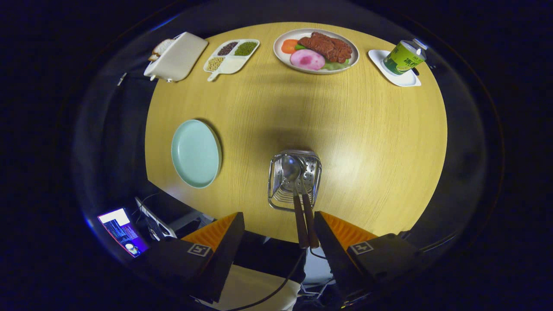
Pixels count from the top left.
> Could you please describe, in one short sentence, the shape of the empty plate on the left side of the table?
The empty plate is round, though it looks oval in this view.
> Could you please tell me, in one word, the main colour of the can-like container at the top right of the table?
Green
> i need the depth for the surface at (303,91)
26.3 cm
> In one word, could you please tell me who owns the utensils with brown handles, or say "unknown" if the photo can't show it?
Unknown
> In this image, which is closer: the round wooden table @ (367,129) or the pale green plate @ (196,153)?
the round wooden table
